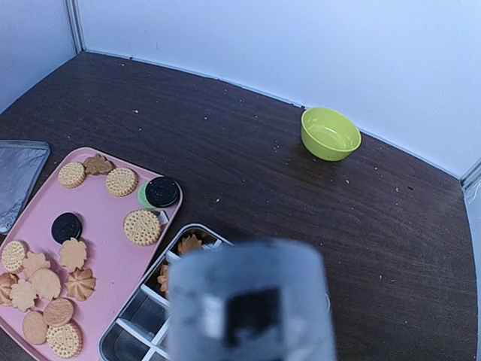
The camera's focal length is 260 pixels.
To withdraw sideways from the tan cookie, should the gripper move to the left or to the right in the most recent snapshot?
right

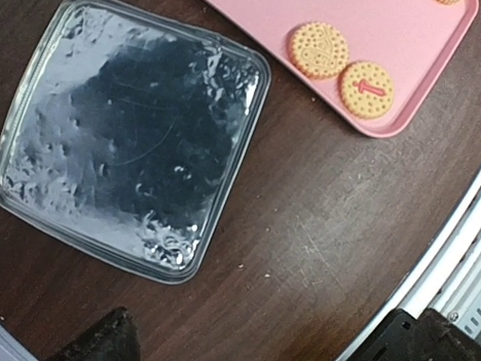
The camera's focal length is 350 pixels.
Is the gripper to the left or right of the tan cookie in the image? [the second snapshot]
left

